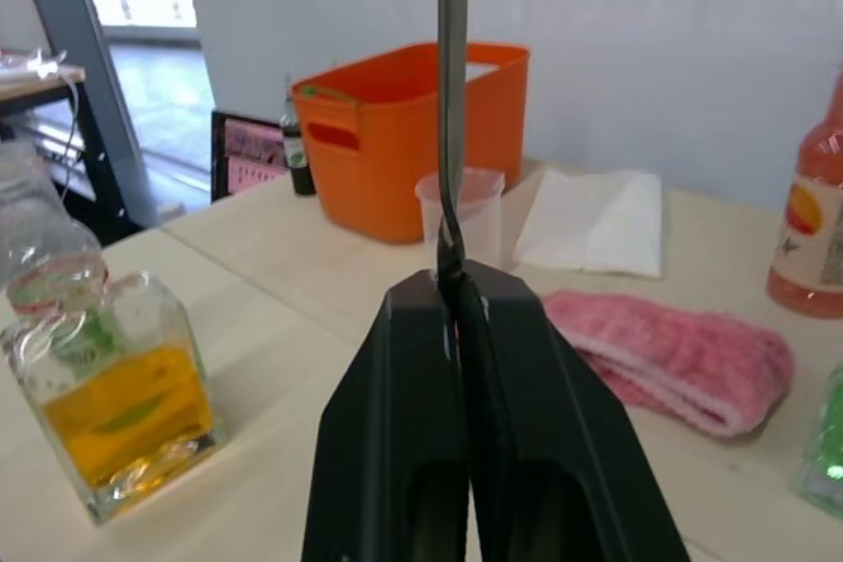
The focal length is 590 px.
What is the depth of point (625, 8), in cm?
71.4
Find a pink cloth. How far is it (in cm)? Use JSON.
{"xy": [710, 370], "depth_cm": 35.2}
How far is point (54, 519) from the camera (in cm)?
34.3
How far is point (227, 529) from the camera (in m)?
0.328
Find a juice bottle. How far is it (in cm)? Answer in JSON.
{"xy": [819, 277], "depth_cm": 41.4}
